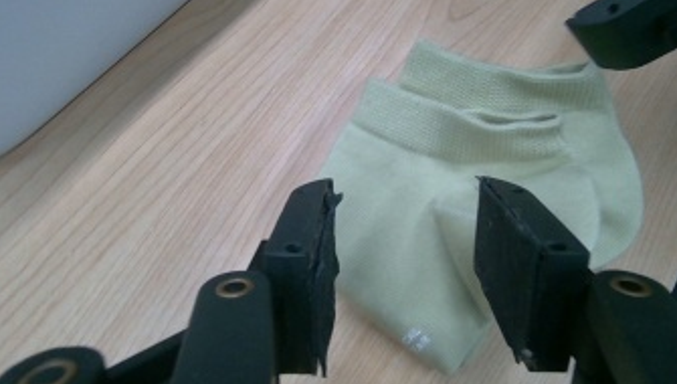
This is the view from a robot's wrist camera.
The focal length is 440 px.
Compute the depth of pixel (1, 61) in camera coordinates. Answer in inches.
Approximately 5.9 inches.
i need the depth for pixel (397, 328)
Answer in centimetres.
Approximately 14.7 centimetres.
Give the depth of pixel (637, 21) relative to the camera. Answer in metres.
Approximately 0.102 metres.
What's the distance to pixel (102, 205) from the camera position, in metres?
Approximately 0.176 metres.
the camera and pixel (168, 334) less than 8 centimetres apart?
No.
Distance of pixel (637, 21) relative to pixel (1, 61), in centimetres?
Approximately 18.9 centimetres.
